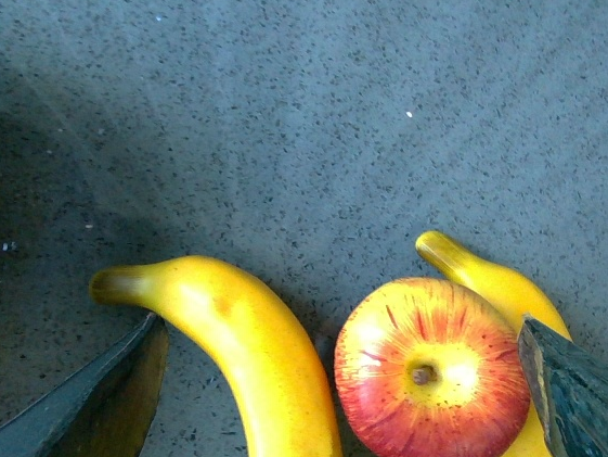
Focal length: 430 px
**Question:** Lateral offset direction of the red apple at (431,384) relative to the TCP: left or right?
**Answer:** Right

**Question:** How far must the end effector move forward until its tips are level with the red apple at (431,384)?
**Answer:** Approximately 31 millimeters

